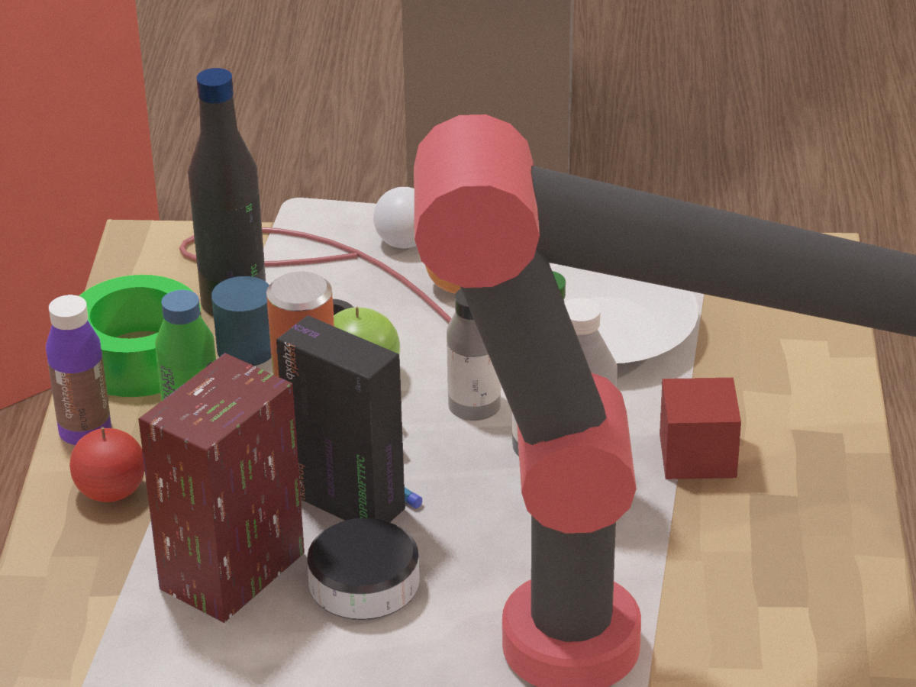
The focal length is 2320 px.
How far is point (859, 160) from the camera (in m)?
3.77
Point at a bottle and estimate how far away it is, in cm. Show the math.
Location: (223, 191)
Edge pixels: (212, 68), (232, 277)
Size in pixels = sqrt((232 - 212)**2 + (277 - 68)**2) = 210 px
True size ~ 19.1 cm
Depth = focal length * true size / size in pixels = 2320 * 19.1 / 210 = 211.0 cm
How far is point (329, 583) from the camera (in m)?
1.74
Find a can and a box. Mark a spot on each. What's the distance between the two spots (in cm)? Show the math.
Can: pixel (363, 569), depth ~ 174.6 cm
Box: pixel (223, 485), depth ~ 168.3 cm
Offset in the image plane ~ 12.0 cm
Depth offset = 174.6 - 168.3 = 6.3 cm
Total distance = sqrt(offset in the image plane**2 + depth offset**2) = sqrt(12.0**2 + 6.3**2) = 13.6 cm
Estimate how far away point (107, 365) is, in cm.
196.1
